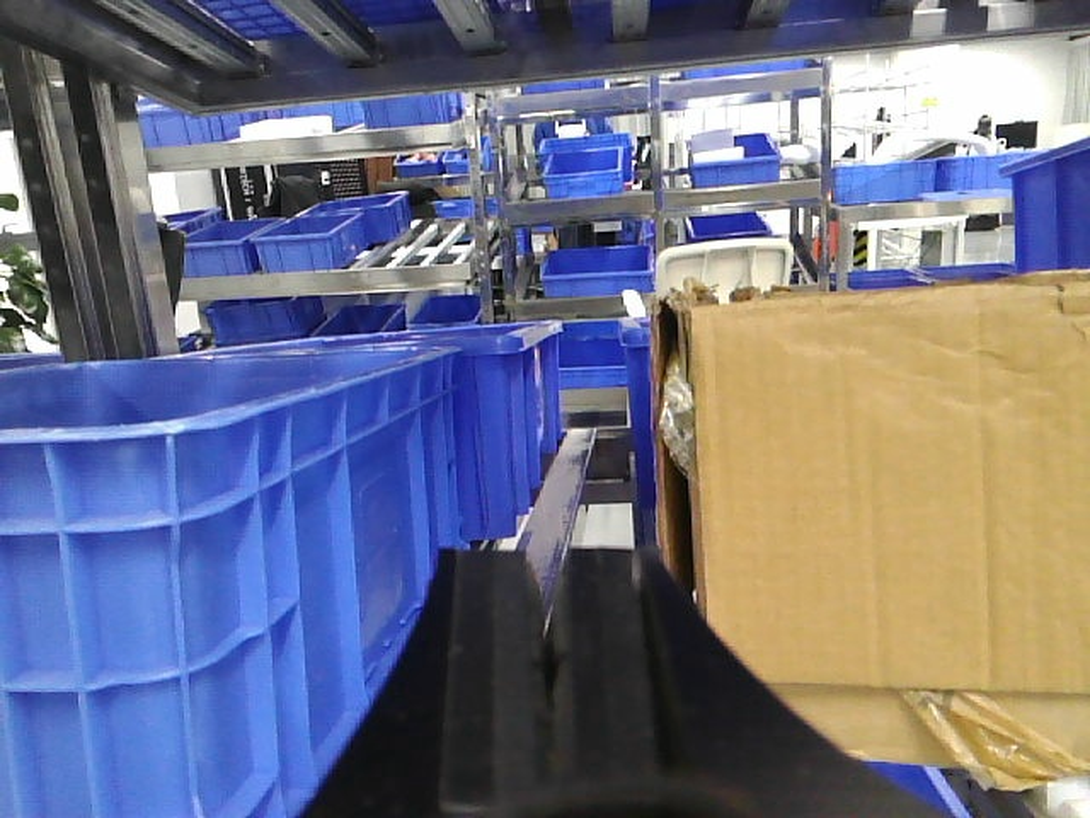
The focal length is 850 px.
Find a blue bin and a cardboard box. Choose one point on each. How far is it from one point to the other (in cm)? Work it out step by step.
Blue bin: at (217, 541), depth ≈ 28.2 cm
Cardboard box: at (888, 495), depth ≈ 33.0 cm
Gap across the image ≈ 24.1 cm
Depth gap = 33.0 − 28.2 = 4.8 cm
Total distance = √(gap across the image² + depth gap²) = √(24.1² + 4.8²) = 24.6 cm
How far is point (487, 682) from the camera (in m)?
0.087
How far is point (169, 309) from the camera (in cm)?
94.6
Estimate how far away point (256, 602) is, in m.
0.300
